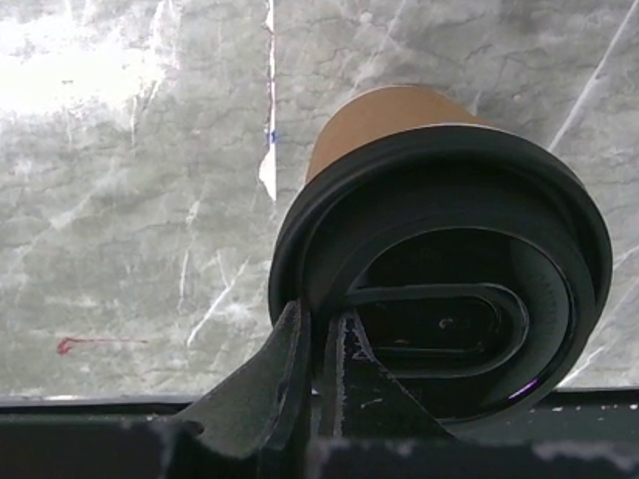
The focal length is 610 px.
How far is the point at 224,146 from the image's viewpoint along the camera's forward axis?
0.766 feet

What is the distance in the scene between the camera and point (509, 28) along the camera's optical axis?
21.5cm

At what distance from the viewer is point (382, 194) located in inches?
5.29

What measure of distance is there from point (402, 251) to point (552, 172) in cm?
3.8

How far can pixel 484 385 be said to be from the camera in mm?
154

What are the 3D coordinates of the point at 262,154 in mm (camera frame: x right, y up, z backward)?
(-21, 33, -236)

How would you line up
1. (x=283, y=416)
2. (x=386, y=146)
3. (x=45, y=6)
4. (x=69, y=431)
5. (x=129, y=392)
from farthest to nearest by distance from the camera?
1. (x=129, y=392)
2. (x=45, y=6)
3. (x=386, y=146)
4. (x=283, y=416)
5. (x=69, y=431)

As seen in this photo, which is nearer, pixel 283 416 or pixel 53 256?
pixel 283 416

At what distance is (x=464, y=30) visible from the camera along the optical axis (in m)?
0.215

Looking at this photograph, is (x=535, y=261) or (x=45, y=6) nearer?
(x=535, y=261)

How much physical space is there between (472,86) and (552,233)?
0.355 feet

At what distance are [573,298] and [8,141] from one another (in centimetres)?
20.3

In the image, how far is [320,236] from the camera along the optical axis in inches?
5.56

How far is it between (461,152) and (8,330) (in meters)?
0.226

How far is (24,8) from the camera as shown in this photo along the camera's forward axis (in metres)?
0.208

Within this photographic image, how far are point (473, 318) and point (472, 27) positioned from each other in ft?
0.389

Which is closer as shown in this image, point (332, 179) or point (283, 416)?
point (283, 416)

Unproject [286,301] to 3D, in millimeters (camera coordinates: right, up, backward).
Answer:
(-8, -15, -150)

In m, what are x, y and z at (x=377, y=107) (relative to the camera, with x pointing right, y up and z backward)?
(0.018, 0.041, -0.187)

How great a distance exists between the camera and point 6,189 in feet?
0.786

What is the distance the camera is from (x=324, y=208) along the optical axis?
0.140m

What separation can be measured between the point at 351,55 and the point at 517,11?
6.1cm

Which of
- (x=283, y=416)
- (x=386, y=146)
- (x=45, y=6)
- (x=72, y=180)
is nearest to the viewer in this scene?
(x=283, y=416)
